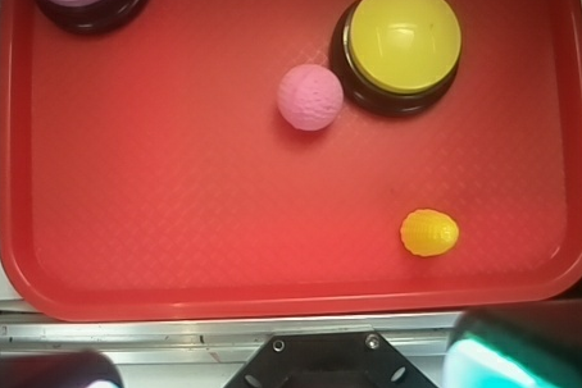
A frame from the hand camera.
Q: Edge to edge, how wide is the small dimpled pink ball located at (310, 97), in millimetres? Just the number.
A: 41
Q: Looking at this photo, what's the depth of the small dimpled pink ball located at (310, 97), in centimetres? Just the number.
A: 25.7
